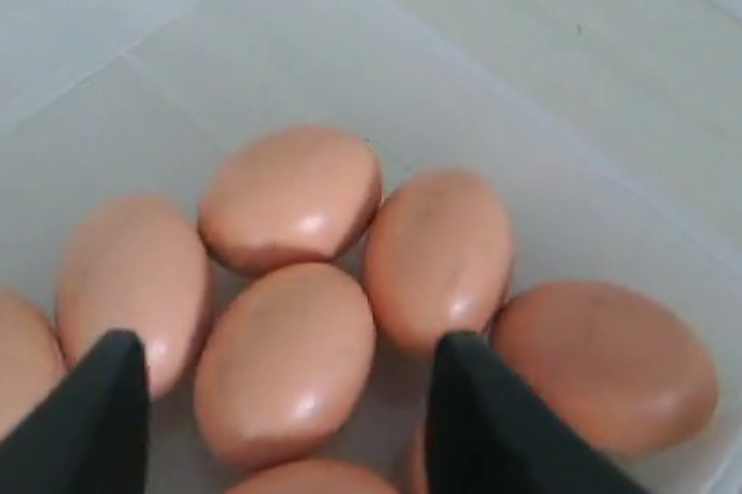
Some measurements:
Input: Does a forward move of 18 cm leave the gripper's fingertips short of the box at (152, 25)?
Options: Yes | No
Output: Yes
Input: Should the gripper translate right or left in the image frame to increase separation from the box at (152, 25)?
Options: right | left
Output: right
